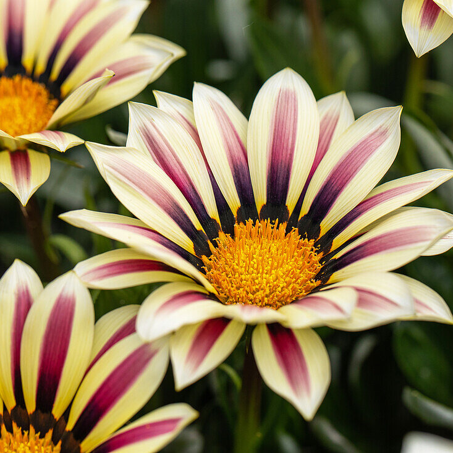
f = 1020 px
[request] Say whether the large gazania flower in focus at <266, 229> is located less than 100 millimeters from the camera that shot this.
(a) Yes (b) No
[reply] b
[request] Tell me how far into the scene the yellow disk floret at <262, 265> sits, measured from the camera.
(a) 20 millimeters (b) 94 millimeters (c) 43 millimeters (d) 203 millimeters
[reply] d
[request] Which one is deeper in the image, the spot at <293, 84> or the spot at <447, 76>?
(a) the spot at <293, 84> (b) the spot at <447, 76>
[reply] b
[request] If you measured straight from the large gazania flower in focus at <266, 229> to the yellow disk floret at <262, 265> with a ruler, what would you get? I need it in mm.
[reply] 12 millimeters
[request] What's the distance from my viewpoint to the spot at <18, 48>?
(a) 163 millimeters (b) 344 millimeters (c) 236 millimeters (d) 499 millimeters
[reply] c
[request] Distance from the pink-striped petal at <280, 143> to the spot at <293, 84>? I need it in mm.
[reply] 13 millimeters
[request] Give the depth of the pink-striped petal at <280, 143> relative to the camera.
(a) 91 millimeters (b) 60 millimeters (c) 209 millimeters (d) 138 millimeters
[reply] c
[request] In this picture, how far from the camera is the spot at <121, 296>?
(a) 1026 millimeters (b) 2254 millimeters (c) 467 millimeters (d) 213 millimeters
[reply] d
